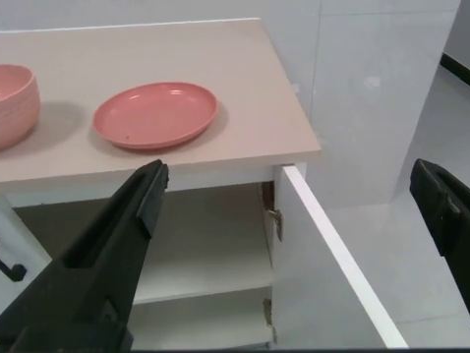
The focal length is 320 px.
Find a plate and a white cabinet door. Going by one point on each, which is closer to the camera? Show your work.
Plate: at (156, 112), depth: about 48.2 cm
White cabinet door: at (333, 265), depth: about 32.9 cm
Compare the depths: 32.9 < 48.2
Answer: white cabinet door
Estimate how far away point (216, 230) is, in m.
0.758
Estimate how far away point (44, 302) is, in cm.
6.9
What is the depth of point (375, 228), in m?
1.228
